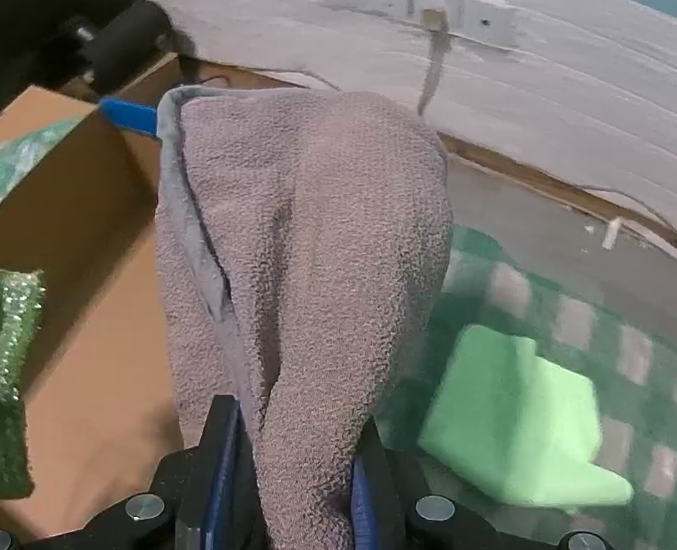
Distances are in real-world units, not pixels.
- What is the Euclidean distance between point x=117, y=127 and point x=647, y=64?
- 71.4 centimeters
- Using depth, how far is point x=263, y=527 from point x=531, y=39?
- 79.8 centimeters
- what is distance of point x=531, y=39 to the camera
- 69.4 centimeters
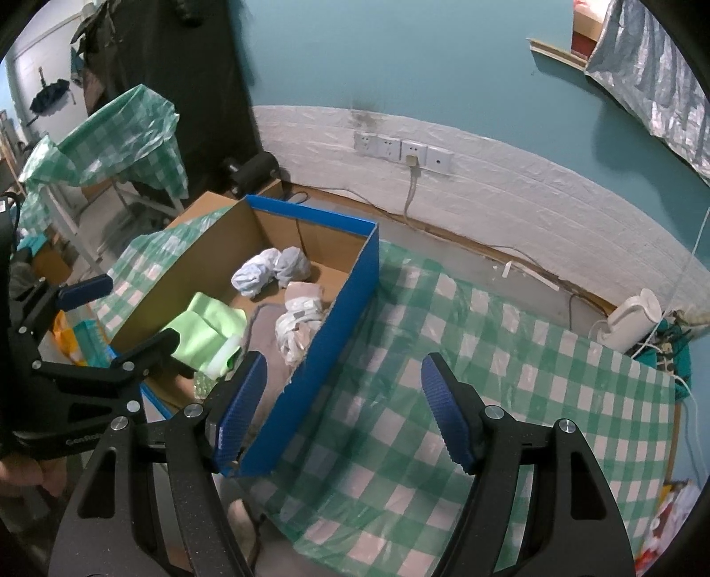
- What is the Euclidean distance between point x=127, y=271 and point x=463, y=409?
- 63.0 centimeters
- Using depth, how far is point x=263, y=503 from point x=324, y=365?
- 17.9 centimeters
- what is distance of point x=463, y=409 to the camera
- 7.7 centimeters
